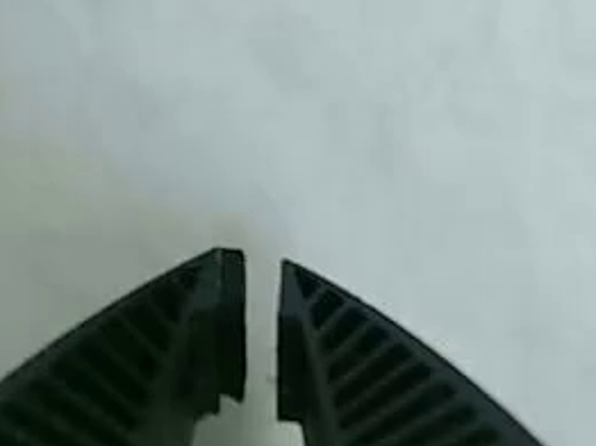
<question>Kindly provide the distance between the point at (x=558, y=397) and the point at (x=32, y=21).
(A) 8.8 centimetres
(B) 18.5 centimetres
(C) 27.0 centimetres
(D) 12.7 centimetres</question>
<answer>(A)</answer>
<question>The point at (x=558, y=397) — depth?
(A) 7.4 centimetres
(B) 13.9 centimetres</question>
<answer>(B)</answer>
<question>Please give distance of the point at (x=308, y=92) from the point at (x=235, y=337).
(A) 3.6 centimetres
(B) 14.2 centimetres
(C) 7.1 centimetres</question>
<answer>(A)</answer>
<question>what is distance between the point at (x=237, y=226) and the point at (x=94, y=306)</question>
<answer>2.2 centimetres.</answer>
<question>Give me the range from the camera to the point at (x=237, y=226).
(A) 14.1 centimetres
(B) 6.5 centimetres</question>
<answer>(A)</answer>
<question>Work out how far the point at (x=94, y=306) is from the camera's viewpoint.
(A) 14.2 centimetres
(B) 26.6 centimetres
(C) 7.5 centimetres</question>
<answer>(A)</answer>
